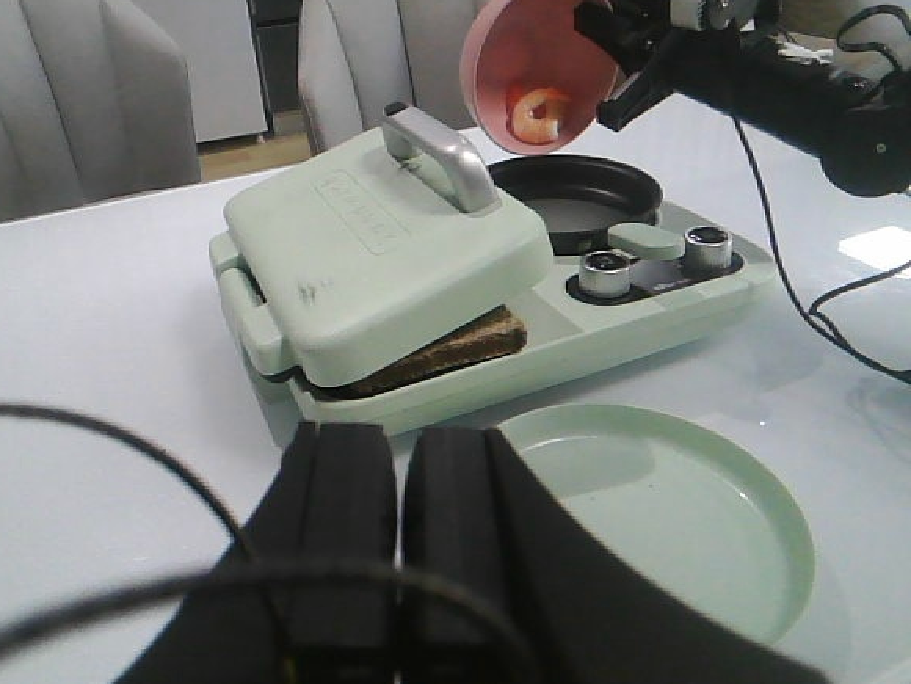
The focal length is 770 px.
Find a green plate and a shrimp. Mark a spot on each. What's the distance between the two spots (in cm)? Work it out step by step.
Green plate: pixel (693, 512), depth ≈ 41.6 cm
Shrimp: pixel (537, 112), depth ≈ 61.5 cm
Offset across the image ≈ 26.8 cm
Depth offset = 61.5 − 41.6 = 19.9 cm
Straight-line distance = √(offset across the image² + depth offset²) = √(26.8² + 19.9²) = 33.4 cm
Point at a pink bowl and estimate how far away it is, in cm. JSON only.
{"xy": [522, 41], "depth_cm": 60.4}
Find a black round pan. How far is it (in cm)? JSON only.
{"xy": [582, 193], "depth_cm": 67.4}
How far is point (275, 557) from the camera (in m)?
0.080
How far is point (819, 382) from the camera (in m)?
0.517
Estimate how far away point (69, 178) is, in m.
1.643
